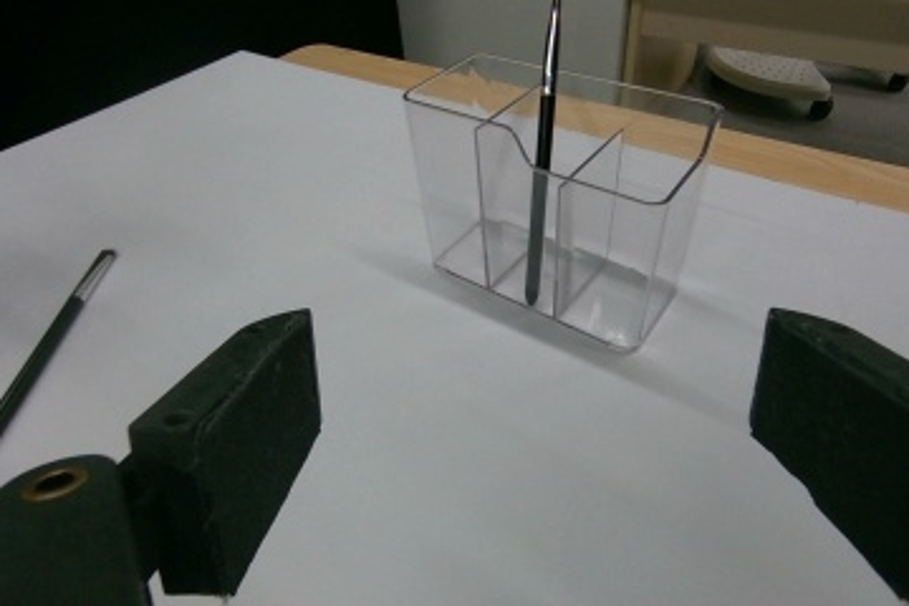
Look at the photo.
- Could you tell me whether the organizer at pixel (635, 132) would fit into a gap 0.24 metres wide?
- Yes
